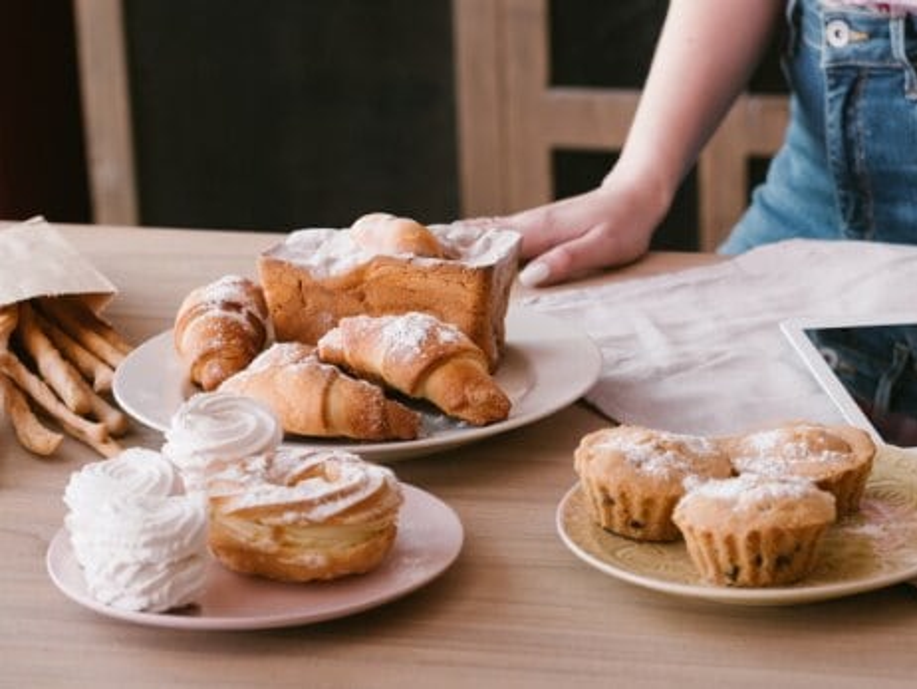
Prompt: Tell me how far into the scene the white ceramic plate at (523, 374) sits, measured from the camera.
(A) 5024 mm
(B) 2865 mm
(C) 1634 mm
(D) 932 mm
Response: (C)

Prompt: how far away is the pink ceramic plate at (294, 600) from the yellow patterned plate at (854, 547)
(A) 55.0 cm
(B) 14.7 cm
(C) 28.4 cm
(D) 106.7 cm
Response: (C)

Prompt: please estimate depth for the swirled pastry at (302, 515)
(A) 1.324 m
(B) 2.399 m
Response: (A)

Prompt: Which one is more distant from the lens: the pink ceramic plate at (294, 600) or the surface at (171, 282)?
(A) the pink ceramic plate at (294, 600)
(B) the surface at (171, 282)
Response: (B)

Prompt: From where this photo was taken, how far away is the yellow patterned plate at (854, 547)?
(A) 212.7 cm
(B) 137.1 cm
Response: (B)

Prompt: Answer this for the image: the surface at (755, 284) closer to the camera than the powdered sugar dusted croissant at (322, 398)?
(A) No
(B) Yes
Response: (A)

